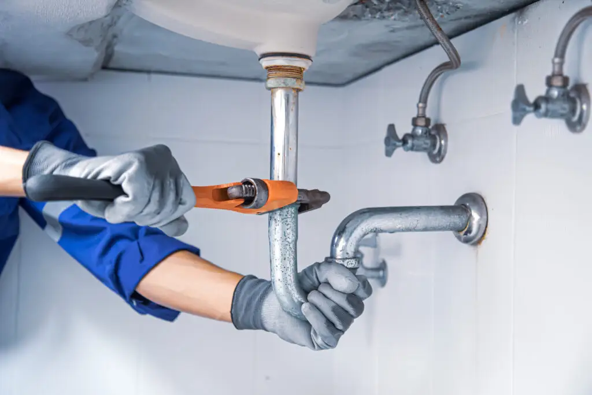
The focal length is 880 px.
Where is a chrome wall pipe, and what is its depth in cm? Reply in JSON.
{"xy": [409, 221], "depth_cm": 116.8}
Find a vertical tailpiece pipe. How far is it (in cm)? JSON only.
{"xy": [287, 172], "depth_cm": 106.2}
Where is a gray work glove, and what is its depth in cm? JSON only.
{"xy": [134, 178], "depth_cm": 88.7}
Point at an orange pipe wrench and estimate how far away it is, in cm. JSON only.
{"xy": [203, 196], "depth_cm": 96.5}
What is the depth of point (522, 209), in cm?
110.5
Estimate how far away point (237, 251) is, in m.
1.642
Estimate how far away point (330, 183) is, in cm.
170.5
